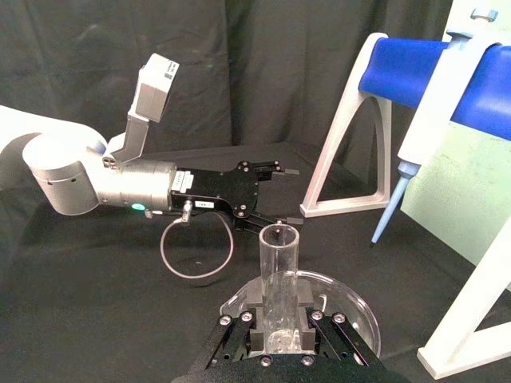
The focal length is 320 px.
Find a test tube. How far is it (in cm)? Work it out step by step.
Pixel: (279, 238)
Edges: (262, 288), (295, 288)
Size in the image = 295 - 262 = 33 px
True size ≈ 1.5 cm
Distance = focal length · true size / size in the image = 320 · 1.5 / 33 = 14.5 cm
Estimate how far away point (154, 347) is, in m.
0.30
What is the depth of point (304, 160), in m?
0.73
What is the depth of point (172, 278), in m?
0.39
